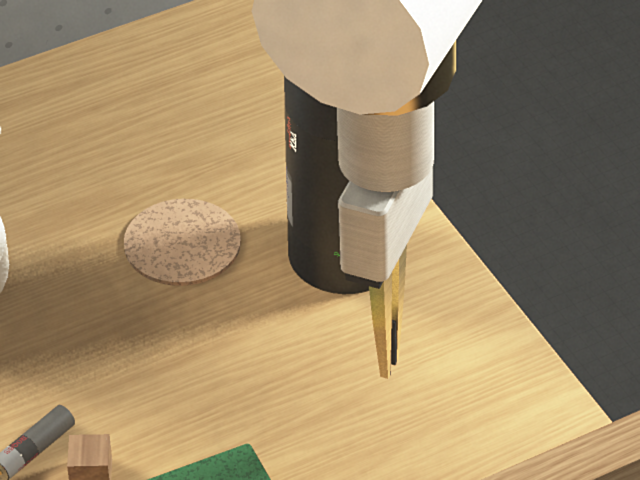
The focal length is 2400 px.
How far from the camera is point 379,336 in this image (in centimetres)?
157.2

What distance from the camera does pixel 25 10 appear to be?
202.6 centimetres

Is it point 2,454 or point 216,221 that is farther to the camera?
point 216,221

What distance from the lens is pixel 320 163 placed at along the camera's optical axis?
1.69 metres

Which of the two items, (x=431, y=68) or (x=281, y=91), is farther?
(x=281, y=91)

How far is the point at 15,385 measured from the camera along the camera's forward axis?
171.5 centimetres

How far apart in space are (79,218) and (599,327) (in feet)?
3.86

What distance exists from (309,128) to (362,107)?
0.30m

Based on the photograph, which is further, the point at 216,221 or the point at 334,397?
the point at 216,221

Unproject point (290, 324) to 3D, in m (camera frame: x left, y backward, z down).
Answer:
(0.022, -1.754, 0.062)

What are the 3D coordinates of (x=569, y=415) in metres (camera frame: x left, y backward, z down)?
(-0.176, -1.692, 0.124)

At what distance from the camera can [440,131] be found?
3.12m

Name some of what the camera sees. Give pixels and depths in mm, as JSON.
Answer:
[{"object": "cube", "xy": [89, 457], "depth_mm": 1633}]

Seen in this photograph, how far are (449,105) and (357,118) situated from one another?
68.60 inches

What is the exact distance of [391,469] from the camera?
5.443 feet

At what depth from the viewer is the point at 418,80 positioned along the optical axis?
52.67 inches

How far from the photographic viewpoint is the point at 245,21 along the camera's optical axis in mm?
1992

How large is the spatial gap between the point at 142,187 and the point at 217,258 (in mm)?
101
